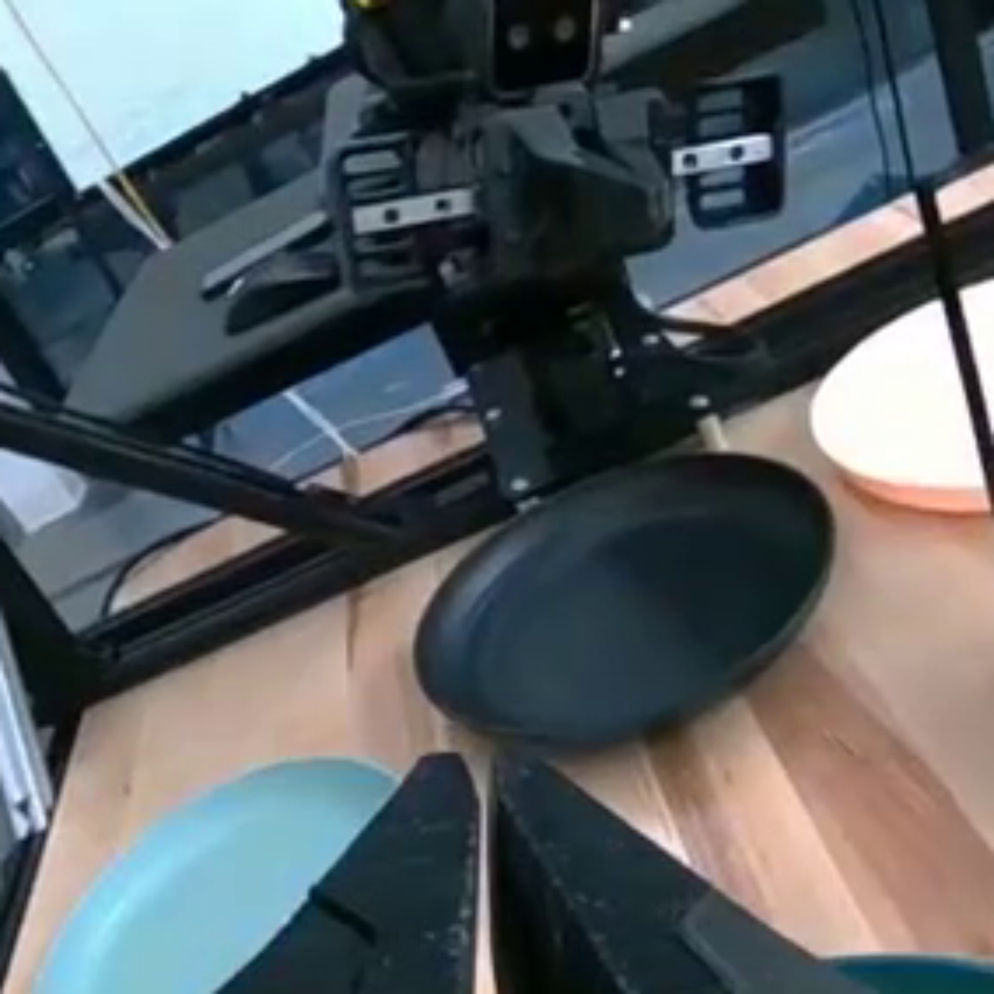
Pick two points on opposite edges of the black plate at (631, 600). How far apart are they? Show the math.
True size ~ 19.1 cm
Opposite edges: (437, 699), (825, 505)
Size in pixels = sqrt((825 - 437)**2 + (699 - 505)**2) = 434 px
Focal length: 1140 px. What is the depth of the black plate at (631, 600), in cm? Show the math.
Distance = focal length * true size / size in pixels = 1140 * 19.1 / 434 = 50.2 cm
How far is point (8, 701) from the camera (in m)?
0.671
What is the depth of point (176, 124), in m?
3.069
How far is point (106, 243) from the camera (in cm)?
329.3
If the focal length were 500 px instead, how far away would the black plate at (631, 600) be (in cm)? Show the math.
Distance = focal length * true size / size in pixels = 500 * 19.1 / 434 = 22.0 cm
